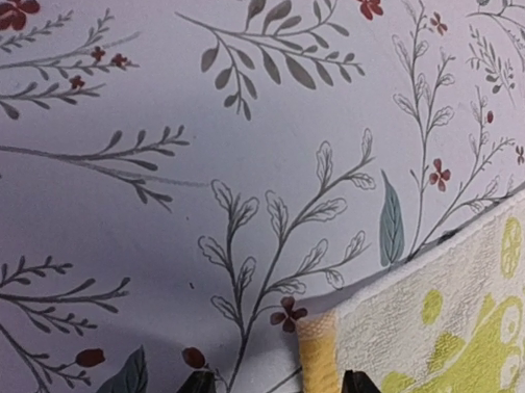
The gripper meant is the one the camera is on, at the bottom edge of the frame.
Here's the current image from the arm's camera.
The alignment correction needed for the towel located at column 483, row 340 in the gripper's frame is 10.9 cm right and 4.4 cm down.
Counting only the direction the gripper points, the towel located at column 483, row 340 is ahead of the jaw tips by 5.0 cm.
